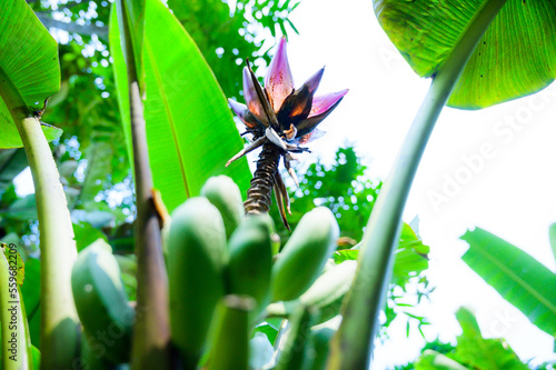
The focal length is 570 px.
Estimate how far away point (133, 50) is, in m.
0.479
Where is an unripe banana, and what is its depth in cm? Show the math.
Pixel: (195, 275)
Edge pixels: (188, 368), (199, 197)
Size in pixels = √((199 - 188)² + (368 - 197)²) = 171 px
Actual size ≈ 11.0 cm
Distance from the camera = focal length × actual size / size in pixels = 570 × 11.0 / 171 = 36.7 cm
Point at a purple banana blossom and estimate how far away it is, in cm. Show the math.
Pixel: (279, 125)
Edge pixels: (261, 211), (284, 38)
Size in pixels = √((284 - 261)² + (211 - 38)²) = 175 px
Actual size ≈ 16.9 cm
Distance from the camera = focal length × actual size / size in pixels = 570 × 16.9 / 175 = 55.0 cm
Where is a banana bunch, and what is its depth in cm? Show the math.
Pixel: (217, 285)
Edge pixels: (77, 307), (355, 262)
Size in pixels = √((355 - 77)² + (307 - 262)²) = 282 px
Actual size ≈ 19.0 cm
Distance from the camera = focal length × actual size / size in pixels = 570 × 19.0 / 282 = 38.4 cm
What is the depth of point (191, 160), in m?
0.627
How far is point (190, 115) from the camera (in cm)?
64.0
